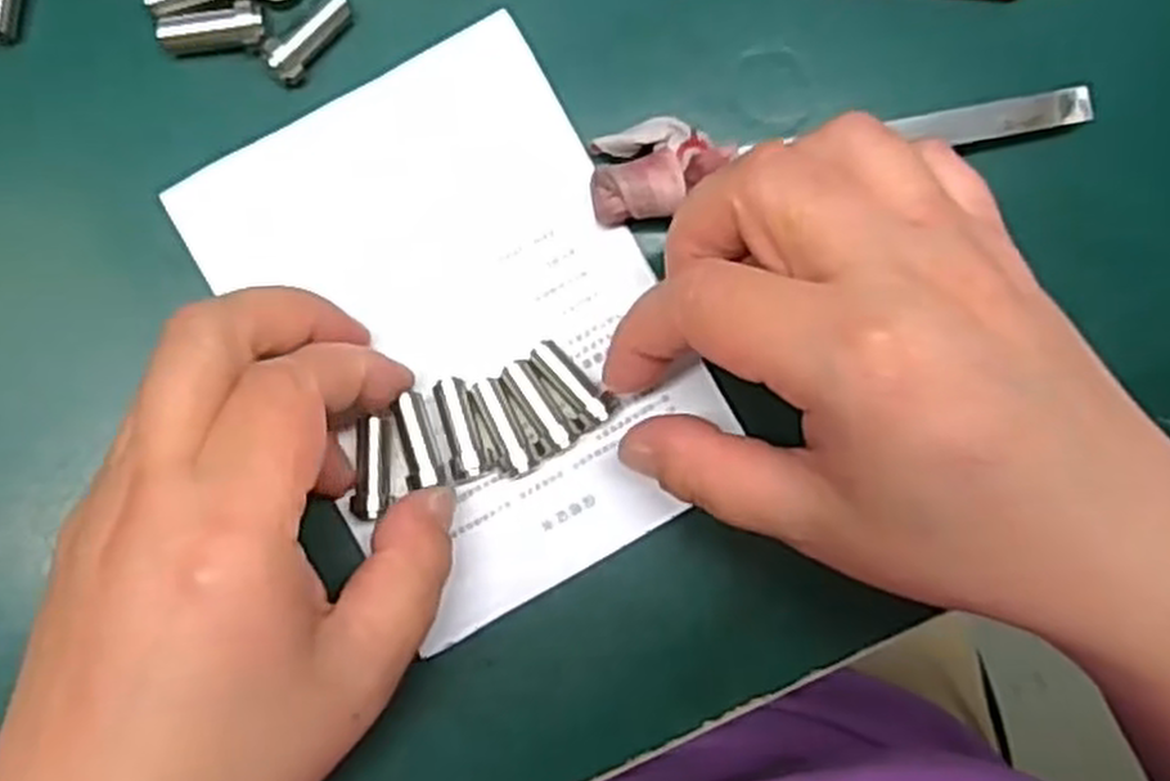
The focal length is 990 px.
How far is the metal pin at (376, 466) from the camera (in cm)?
25.6
